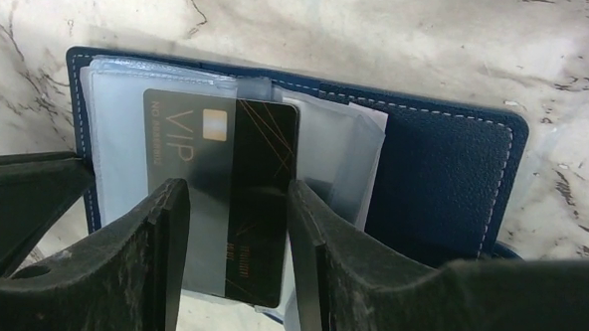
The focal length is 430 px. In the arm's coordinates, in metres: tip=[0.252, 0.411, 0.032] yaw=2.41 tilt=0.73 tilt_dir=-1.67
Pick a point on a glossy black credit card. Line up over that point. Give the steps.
Glossy black credit card: pixel (246, 162)
Going straight down, the gripper lands at: (241, 186)
Offset right in the picture: about 0.001 m
Offset up in the picture: about 0.009 m
Picture right, in the arm's axes = (cos(yaw), sin(yaw)) = (cos(2.41), sin(2.41)) = (-0.744, 0.668)
Picture up, in the arm's axes = (-sin(yaw), cos(yaw)) = (-0.668, -0.744)
Move = offset right * picture right + offset up * picture up = 0.001 * (-0.744, 0.668) + 0.009 * (-0.668, -0.744) = (-0.007, -0.006) m
Target = tip + move = (0.252, 0.411) + (-0.007, -0.006) = (0.245, 0.405) m
Distance to move = sqrt((-0.007)^2 + (-0.006)^2) = 0.009 m
Lined up before the move (within 0.02 m)? 0.009 < 0.02, so yes
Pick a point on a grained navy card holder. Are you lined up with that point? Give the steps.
Grained navy card holder: pixel (445, 177)
Going straight down, the gripper lands at: (241, 186)
Offset right in the picture: about 0.064 m
Offset up in the picture: about 0.011 m
Picture right, in the arm's axes = (cos(yaw), sin(yaw)) = (cos(2.41), sin(2.41)) = (-0.744, 0.668)
Picture up, in the arm's axes = (-sin(yaw), cos(yaw)) = (-0.668, -0.744)
Move = offset right * picture right + offset up * picture up = 0.064 * (-0.744, 0.668) + 0.011 * (-0.668, -0.744) = (-0.055, 0.035) m
Target = tip + move = (0.252, 0.411) + (-0.055, 0.035) = (0.197, 0.446) m
Distance to move = sqrt((-0.055)^2 + 0.035^2) = 0.065 m
Lined up (within 0.02 m)? 0.065 >= 0.02, so no
